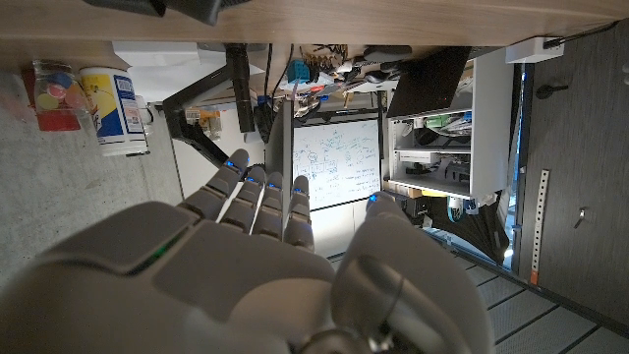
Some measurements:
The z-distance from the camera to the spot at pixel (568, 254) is 65.0 in.
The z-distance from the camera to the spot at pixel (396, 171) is 105.9 in.
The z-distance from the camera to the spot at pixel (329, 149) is 87.6 in.
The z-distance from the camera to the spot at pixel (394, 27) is 17.6 in.
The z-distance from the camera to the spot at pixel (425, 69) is 33.2 in.
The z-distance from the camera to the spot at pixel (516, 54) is 26.1 in.
